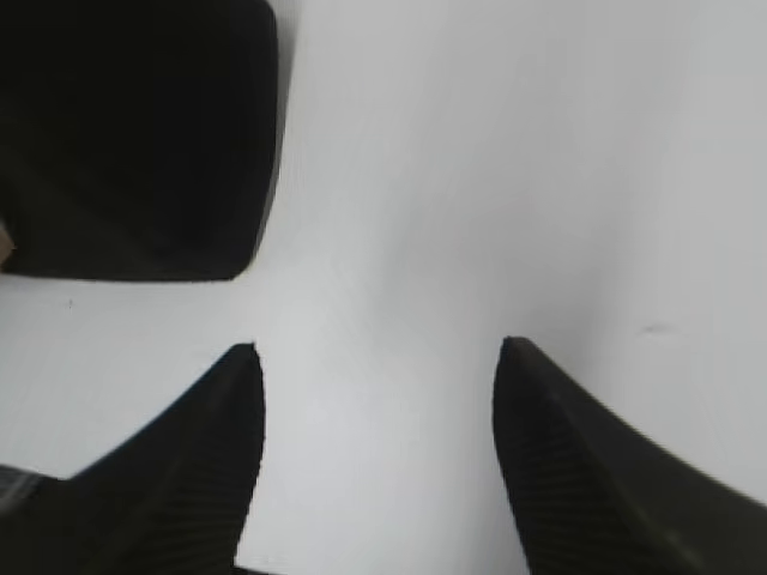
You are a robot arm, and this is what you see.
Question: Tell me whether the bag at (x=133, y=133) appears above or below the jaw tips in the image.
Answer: above

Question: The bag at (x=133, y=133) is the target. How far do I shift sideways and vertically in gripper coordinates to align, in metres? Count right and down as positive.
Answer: (-0.086, -0.029)

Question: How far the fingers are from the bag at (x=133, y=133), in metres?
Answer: 0.147

